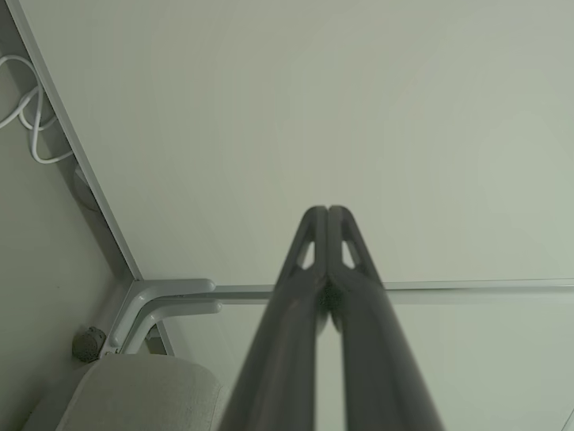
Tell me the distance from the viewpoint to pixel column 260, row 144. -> About 701 mm.
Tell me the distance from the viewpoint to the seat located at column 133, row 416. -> About 625 mm.
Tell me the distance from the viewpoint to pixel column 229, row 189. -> About 771 mm.
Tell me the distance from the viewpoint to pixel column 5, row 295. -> About 681 mm.
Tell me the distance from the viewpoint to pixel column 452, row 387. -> About 1073 mm.
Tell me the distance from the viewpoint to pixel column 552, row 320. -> About 860 mm.
